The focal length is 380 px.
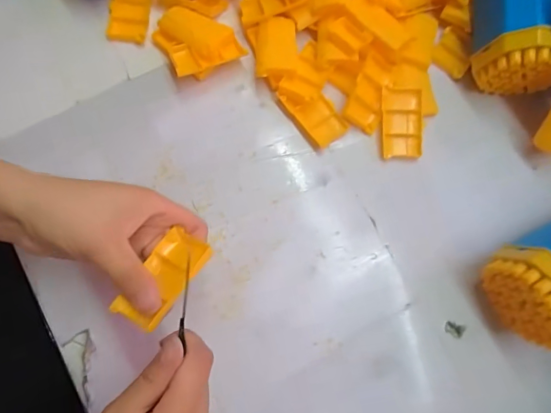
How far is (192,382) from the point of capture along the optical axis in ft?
0.70

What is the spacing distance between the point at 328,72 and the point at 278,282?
0.20 m

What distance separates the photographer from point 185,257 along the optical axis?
0.24 metres

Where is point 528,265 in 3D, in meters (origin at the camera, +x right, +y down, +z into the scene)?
(0.176, 0.041, 0.268)

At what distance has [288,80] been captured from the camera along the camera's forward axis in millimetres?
345

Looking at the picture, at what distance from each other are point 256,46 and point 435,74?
17.1cm

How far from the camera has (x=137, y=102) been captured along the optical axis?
35.3 cm

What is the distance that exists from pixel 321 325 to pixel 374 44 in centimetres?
25.4

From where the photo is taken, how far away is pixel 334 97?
1.161 ft

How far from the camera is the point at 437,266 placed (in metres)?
0.33

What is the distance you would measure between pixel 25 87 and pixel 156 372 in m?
0.30

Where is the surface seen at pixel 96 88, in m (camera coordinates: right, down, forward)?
(-0.165, -0.109, 0.353)

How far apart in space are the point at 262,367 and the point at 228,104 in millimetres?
231

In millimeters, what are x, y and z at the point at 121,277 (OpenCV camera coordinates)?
(-90, 41, 224)

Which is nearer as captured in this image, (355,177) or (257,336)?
(257,336)

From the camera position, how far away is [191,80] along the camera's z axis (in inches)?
14.12

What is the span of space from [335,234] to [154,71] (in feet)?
0.74

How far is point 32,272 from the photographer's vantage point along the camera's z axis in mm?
311

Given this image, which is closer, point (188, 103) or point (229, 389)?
point (229, 389)

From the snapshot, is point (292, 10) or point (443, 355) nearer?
point (443, 355)

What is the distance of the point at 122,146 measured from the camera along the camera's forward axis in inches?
13.45
